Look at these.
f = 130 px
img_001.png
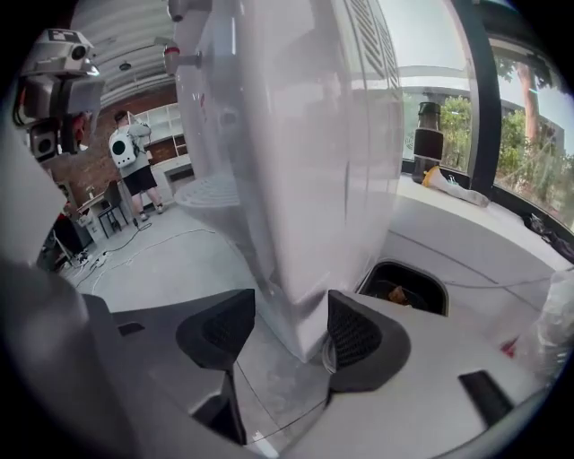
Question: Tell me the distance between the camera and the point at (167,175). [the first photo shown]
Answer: The camera is separated from the point at (167,175) by 80.5 inches.

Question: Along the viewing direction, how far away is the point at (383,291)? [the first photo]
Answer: The point at (383,291) has a depth from the camera of 11.2 inches.

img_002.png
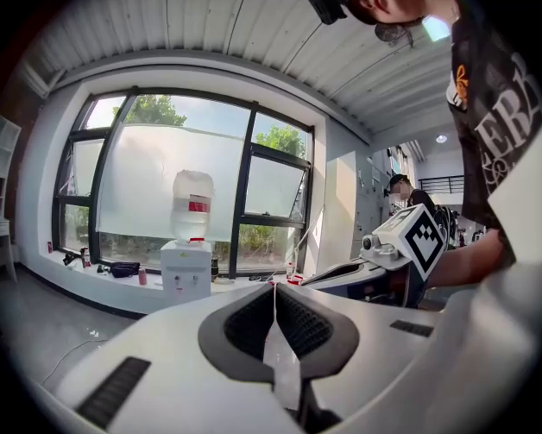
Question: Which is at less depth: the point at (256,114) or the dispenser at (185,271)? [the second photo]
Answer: From the camera's viewpoint, the closer of the point at (256,114) and the dispenser at (185,271) is the dispenser at (185,271).

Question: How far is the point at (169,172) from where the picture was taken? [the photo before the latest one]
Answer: The photo places the point at (169,172) at a depth of 79.8 inches.

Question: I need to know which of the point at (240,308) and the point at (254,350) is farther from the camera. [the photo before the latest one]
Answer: Of the point at (240,308) and the point at (254,350), the one with the larger depth is the point at (254,350).

